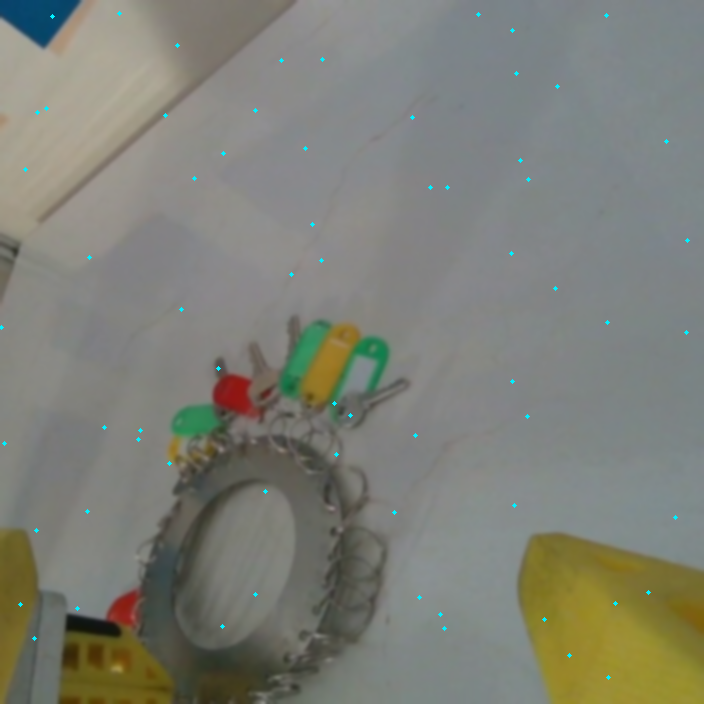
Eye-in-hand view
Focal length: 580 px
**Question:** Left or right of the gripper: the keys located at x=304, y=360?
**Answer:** Right, judging by the image.

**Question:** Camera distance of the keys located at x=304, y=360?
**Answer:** About 12.8 in from the camera.

